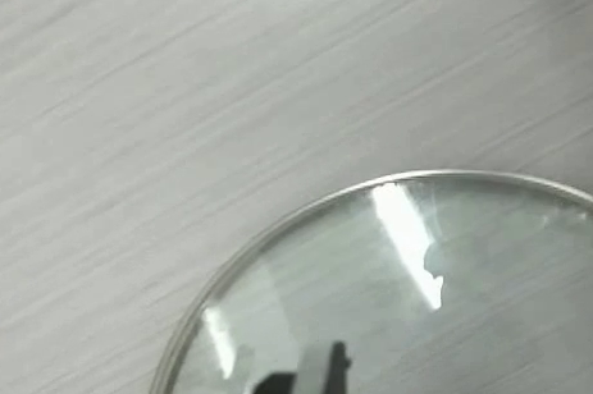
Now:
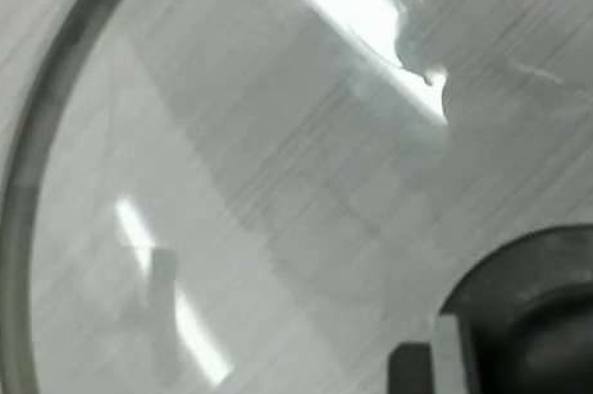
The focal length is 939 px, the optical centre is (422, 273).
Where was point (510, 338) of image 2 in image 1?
moved
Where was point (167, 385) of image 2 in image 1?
out of view
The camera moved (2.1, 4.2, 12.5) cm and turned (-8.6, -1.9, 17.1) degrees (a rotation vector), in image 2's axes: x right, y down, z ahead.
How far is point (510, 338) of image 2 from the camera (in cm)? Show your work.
Match in image 1: it moved, so can't triangulate
Depth ≈ 15.4 cm
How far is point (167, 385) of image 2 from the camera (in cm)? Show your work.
Match in image 1: out of view, so can't triangulate
Depth ≈ 28.4 cm
